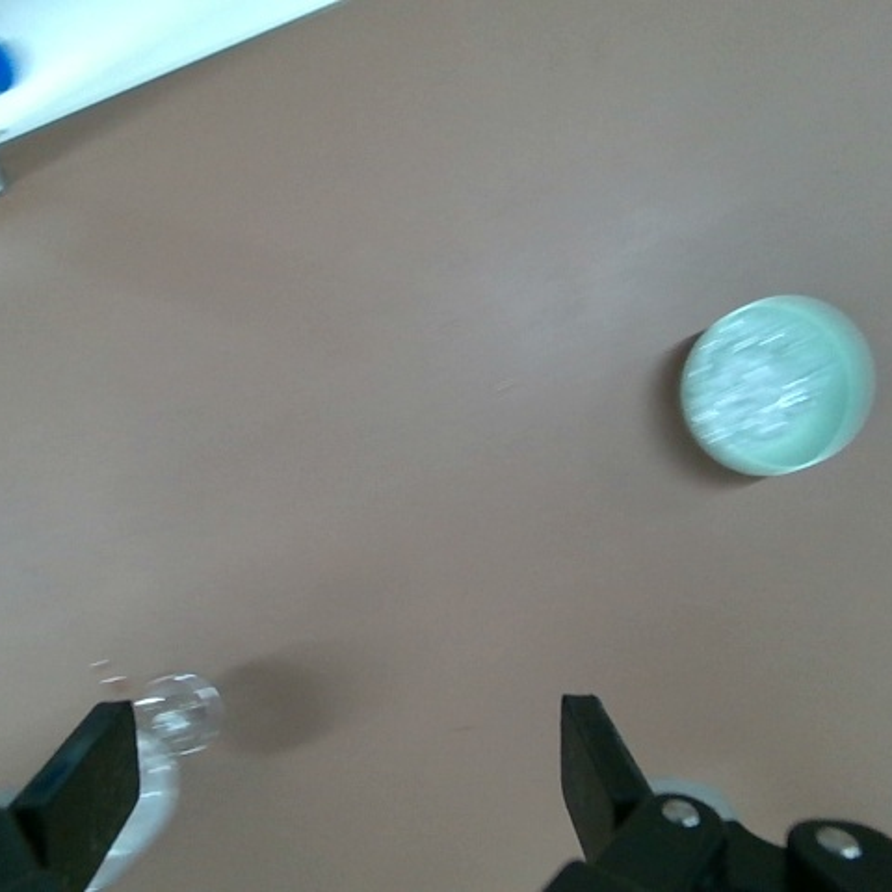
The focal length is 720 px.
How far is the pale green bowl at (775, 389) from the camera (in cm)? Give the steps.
True size ≈ 13.5 cm
Edges: (739, 309), (816, 463)
Apparent size = √((816 - 739)² + (463 - 309)²) = 172 px
Distance = focal length × true size / apparent size = 720 × 13.5 / 172 = 56.5 cm
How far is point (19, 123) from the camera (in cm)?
60.6
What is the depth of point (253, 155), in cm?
60.8
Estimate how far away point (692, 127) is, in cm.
60.0
